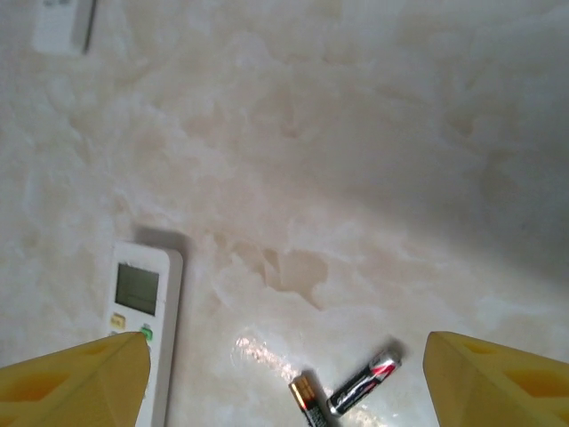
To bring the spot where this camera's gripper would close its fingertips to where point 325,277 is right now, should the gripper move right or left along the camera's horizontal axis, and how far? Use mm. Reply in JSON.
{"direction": "right", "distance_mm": 21}

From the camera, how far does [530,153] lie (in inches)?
5.73

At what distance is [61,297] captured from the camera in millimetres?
281

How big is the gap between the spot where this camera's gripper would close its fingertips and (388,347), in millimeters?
92

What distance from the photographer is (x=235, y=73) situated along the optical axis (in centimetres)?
21.6

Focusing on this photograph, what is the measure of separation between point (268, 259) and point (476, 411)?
0.14 meters

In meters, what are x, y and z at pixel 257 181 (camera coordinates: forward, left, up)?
(0.205, 0.016, 0.021)

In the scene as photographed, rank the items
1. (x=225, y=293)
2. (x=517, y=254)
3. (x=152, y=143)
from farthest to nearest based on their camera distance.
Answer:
1. (x=152, y=143)
2. (x=225, y=293)
3. (x=517, y=254)

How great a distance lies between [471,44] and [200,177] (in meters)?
0.16

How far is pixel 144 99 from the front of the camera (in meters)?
0.25

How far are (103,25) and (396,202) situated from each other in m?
0.27

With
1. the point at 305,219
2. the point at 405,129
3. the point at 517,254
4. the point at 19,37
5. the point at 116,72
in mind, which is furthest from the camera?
the point at 19,37

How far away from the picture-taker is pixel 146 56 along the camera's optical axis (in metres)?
0.25

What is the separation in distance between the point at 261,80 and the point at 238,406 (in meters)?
0.19

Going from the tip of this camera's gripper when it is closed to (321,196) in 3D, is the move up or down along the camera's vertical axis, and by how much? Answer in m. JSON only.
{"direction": "up", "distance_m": 0.047}

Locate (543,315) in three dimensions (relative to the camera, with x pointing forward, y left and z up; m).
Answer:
(0.140, -0.105, -0.040)

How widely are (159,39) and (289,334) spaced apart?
21.9 centimetres

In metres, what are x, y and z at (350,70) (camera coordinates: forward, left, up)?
(0.183, -0.035, 0.077)

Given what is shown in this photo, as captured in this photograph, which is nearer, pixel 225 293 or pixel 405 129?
pixel 405 129

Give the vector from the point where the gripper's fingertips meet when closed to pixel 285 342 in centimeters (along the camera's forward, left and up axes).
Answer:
(9.7, 0.0, -3.3)

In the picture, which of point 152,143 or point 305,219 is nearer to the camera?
point 305,219

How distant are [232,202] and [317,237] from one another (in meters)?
0.06

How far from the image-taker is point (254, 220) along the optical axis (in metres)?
0.20

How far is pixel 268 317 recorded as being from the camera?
0.20 meters

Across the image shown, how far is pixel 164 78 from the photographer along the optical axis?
9.60 inches

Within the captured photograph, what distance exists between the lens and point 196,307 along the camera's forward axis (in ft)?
0.72
